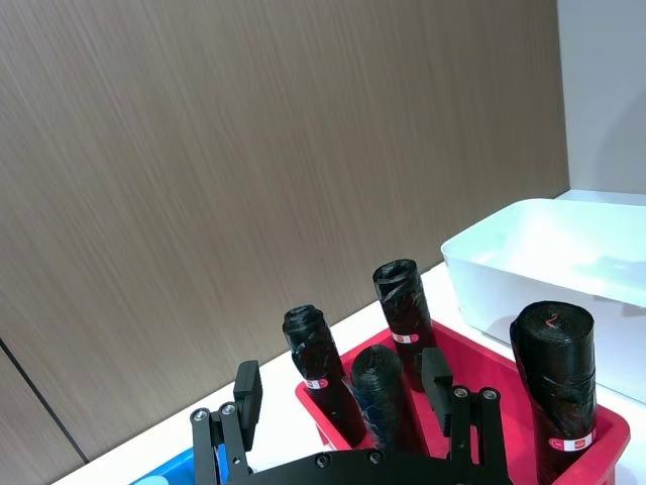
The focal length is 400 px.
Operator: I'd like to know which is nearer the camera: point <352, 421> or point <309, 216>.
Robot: point <352, 421>
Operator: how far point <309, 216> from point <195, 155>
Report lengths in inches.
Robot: 7.2
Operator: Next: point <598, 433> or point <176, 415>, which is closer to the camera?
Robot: point <598, 433>
